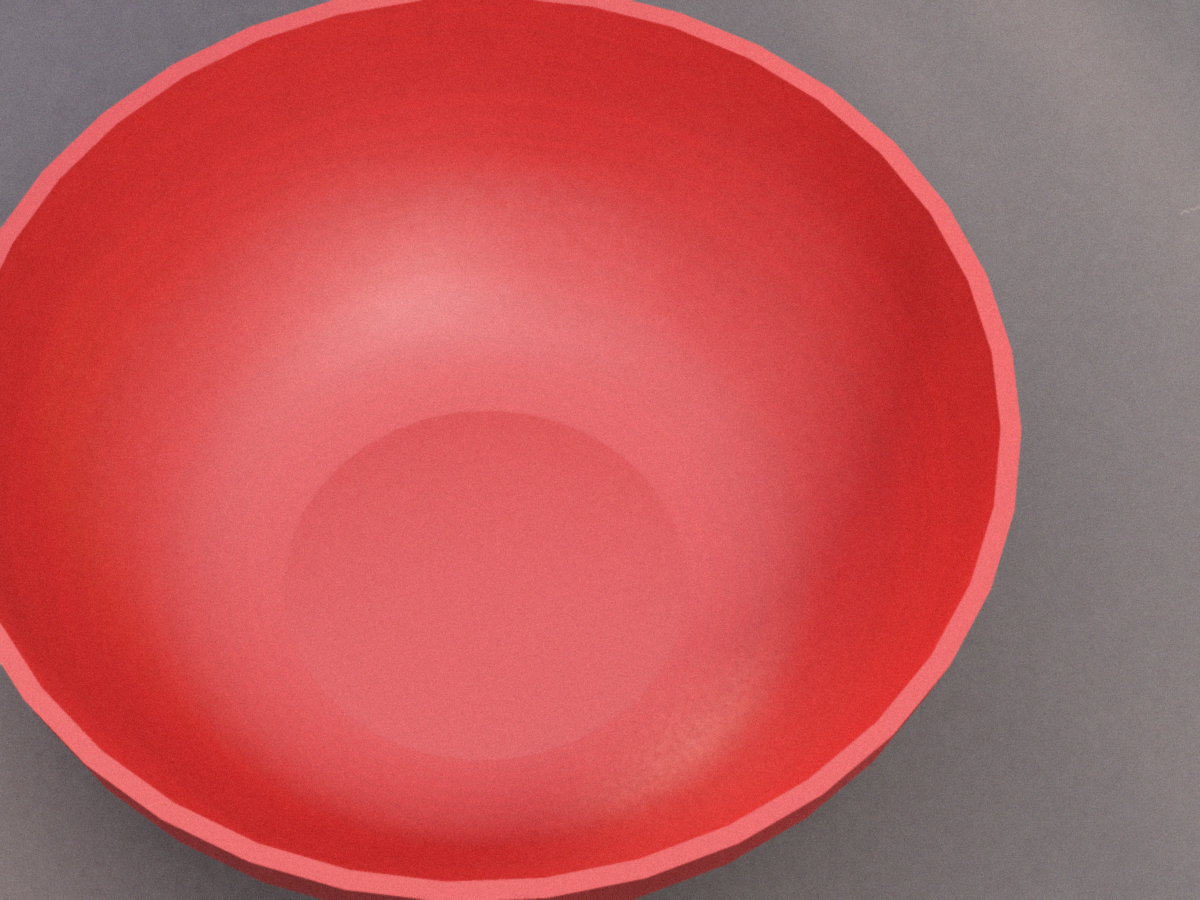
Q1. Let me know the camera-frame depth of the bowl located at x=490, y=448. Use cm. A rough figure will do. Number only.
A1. 63

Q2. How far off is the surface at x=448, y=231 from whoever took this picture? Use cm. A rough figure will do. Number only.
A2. 64

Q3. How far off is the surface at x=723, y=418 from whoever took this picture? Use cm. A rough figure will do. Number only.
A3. 63

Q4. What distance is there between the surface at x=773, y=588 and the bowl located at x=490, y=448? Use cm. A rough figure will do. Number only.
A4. 5

